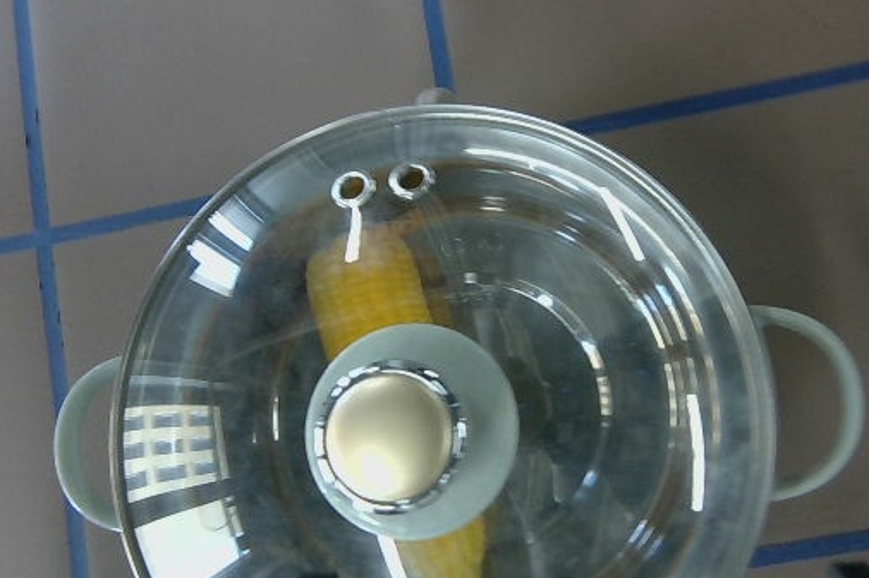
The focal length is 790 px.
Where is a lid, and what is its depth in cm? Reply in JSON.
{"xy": [447, 364], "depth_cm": 25.1}
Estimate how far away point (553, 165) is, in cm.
29.9
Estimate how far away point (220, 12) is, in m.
0.457
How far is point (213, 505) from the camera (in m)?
0.317
